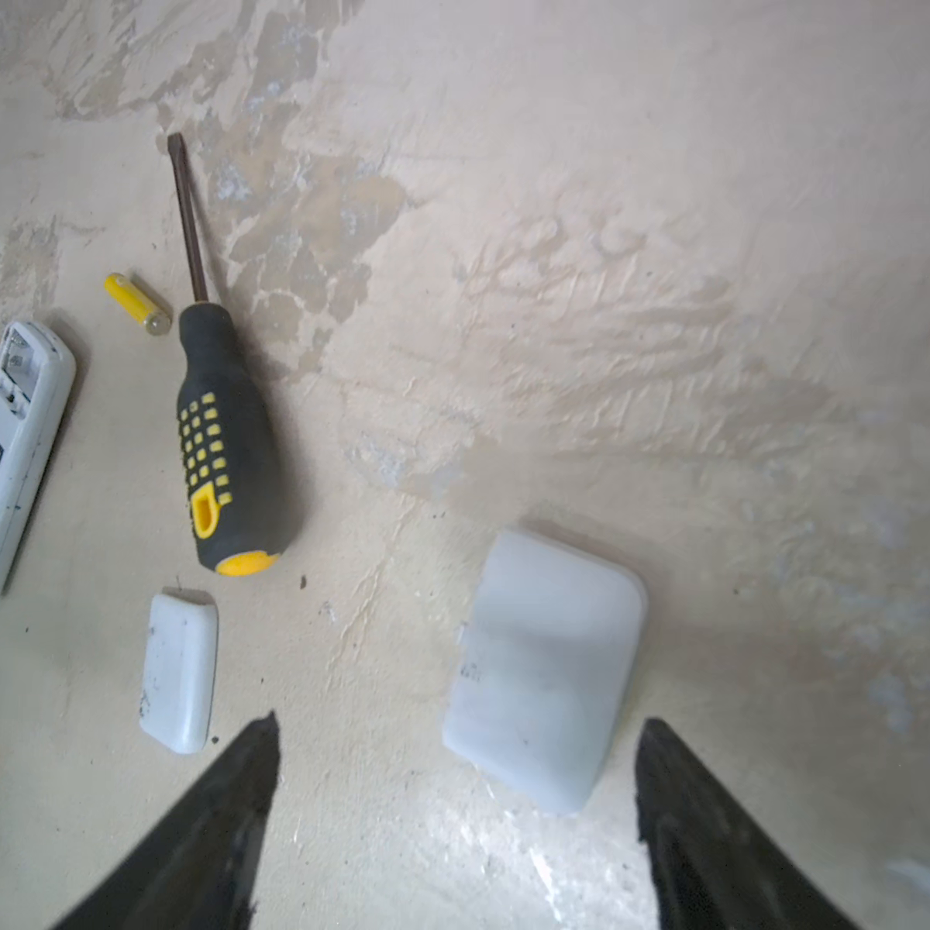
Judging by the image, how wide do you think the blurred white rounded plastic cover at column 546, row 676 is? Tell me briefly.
Around 0.039 m, I'd say.
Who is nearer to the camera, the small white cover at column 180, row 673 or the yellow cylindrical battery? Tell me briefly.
Looks like the small white cover.
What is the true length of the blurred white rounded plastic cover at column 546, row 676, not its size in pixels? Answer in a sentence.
It measures roughly 0.054 m.
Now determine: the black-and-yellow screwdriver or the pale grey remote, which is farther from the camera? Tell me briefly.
the pale grey remote
